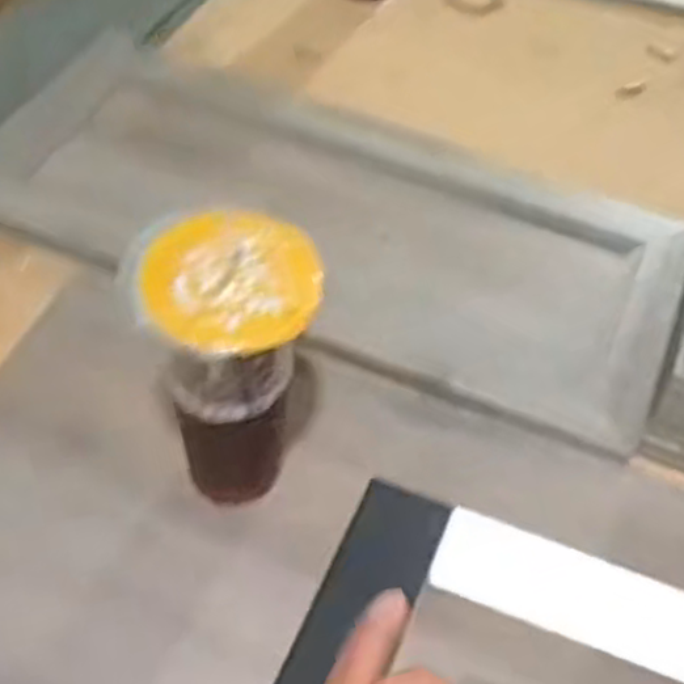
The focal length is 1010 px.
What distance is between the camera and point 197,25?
948mm

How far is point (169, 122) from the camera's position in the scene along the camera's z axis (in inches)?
31.60

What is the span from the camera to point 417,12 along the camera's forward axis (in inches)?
38.44

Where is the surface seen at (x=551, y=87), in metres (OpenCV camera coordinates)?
(0.193, -0.236, 0.926)

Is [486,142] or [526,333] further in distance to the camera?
[486,142]

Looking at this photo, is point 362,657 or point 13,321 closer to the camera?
point 362,657

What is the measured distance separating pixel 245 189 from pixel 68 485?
0.268 meters

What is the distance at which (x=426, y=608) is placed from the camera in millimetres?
572

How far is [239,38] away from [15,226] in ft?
0.993

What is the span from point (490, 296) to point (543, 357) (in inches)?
2.59

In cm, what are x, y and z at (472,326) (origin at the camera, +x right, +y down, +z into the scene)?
(9.1, -1.1, 70.6)

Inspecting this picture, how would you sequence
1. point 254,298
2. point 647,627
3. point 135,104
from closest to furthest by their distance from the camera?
1. point 254,298
2. point 647,627
3. point 135,104

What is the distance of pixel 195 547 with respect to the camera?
24.03 inches

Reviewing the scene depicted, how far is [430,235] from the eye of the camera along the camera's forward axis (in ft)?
2.500

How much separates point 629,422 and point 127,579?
12.80 inches

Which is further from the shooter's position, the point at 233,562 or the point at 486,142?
the point at 486,142

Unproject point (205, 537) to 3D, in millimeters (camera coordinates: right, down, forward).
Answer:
(-82, 117, 614)

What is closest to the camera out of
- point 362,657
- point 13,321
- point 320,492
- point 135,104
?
point 362,657

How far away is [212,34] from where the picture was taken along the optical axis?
0.940m

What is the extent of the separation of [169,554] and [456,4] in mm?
629

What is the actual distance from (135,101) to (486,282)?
31.4cm

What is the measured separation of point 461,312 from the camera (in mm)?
714

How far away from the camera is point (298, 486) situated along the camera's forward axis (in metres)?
0.632
